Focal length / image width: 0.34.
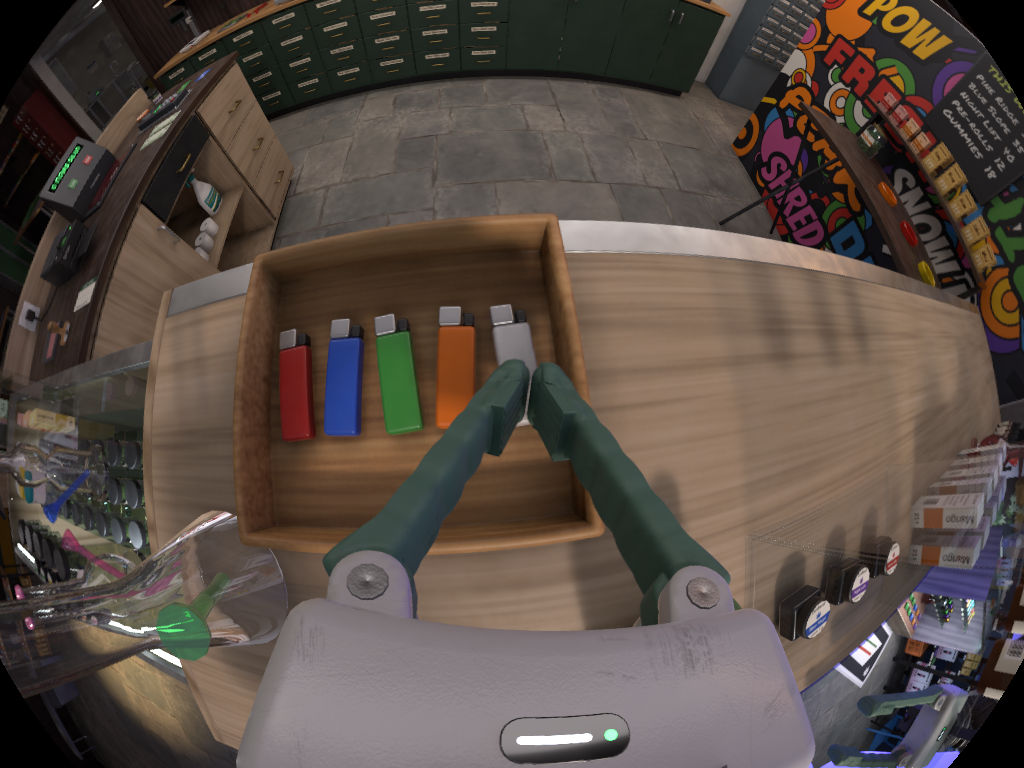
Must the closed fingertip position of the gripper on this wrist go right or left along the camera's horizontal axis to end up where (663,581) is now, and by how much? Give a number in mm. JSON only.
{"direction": "right", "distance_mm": 32}

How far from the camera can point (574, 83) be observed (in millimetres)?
1811

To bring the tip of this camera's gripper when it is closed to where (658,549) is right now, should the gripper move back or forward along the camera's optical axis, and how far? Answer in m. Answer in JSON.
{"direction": "back", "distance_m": 0.094}

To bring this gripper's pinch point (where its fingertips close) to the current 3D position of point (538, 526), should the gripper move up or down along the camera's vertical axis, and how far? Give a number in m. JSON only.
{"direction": "down", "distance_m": 0.076}

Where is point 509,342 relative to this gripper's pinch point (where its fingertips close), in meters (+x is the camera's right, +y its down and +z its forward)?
(-0.010, -0.028, 0.038)

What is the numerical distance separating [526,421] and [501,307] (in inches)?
2.92

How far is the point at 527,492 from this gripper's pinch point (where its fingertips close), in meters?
0.07

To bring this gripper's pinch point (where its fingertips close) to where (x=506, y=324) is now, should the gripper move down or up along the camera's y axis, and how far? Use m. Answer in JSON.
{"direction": "up", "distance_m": 0.040}

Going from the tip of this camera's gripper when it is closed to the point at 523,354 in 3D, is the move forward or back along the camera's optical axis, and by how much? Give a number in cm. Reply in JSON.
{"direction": "forward", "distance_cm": 3.7}

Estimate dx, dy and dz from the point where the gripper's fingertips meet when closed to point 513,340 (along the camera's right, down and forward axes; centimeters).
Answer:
(-0.7, -2.9, 3.9)

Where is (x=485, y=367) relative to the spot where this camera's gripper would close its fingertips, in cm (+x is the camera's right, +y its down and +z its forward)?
(-2.5, -1.3, 4.7)

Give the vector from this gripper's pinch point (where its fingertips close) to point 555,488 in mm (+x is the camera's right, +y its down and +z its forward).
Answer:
(19, 62, 32)

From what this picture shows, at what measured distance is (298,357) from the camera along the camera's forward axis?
0.675ft

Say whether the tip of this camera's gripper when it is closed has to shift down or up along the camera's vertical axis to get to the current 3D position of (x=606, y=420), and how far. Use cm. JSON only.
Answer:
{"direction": "down", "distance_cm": 2.2}

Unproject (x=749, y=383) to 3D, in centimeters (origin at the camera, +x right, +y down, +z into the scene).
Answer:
(19.4, 0.0, 24.0)

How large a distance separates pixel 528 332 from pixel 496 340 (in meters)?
0.02

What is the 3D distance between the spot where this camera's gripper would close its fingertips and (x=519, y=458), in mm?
56

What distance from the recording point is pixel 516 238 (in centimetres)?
22.6

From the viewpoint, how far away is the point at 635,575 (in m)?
0.09
